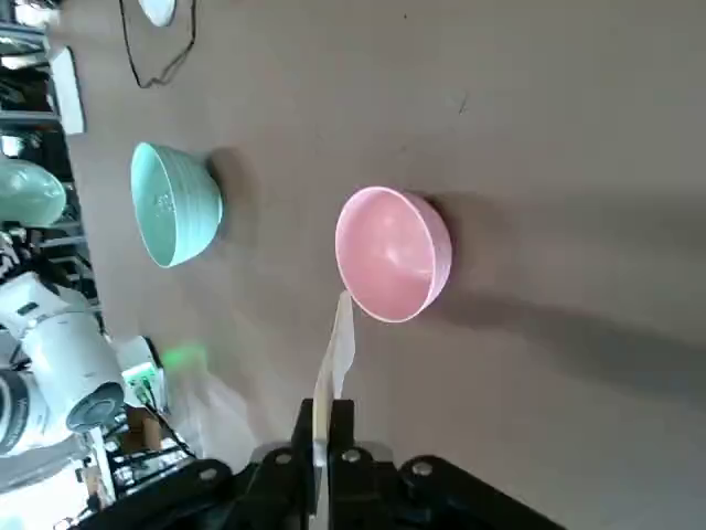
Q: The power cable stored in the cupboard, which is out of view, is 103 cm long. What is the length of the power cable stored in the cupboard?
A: 103 cm
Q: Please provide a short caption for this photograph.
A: Gripper holding a pale utensil near a pink bowl
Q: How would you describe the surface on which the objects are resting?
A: A plain, smooth greyish-brown surface
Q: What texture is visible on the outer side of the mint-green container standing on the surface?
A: Its outer side has fine ridges running around it.
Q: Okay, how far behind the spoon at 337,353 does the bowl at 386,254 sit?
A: approximately 25.0 centimeters
